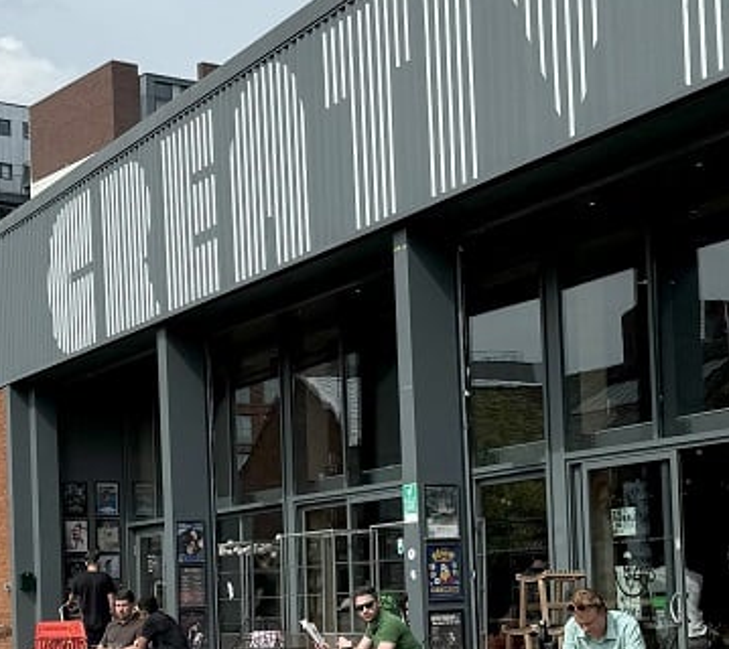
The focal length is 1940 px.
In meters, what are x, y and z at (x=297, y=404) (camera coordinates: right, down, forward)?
(-0.71, 0.84, 20.42)

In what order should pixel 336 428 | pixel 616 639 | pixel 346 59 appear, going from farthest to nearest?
pixel 336 428 > pixel 346 59 > pixel 616 639

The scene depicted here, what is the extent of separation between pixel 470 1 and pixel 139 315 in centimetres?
752

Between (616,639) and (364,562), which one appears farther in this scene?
(364,562)

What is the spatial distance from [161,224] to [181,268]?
0.85m

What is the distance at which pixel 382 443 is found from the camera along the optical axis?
1877cm

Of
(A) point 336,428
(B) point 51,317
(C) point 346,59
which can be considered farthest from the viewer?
(B) point 51,317

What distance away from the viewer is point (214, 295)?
19.1 meters

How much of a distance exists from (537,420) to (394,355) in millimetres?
2956

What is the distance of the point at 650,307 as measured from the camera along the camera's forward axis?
48.5ft

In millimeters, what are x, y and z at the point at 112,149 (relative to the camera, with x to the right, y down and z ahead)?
(-2908, -2028, 22216)

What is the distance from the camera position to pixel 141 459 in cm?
2534

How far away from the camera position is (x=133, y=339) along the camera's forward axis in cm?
2182

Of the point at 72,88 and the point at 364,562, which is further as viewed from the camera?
the point at 72,88

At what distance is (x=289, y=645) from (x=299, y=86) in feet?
20.0

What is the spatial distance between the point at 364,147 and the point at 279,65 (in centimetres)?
200

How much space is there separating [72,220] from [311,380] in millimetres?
4985

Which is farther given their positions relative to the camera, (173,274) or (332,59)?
(173,274)

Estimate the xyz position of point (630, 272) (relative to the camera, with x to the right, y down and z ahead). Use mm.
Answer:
(2034, -403, 15067)

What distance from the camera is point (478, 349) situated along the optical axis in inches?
652

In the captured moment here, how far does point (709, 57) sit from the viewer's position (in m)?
12.1

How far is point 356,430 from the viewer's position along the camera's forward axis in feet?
63.4

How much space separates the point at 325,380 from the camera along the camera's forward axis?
1983 cm
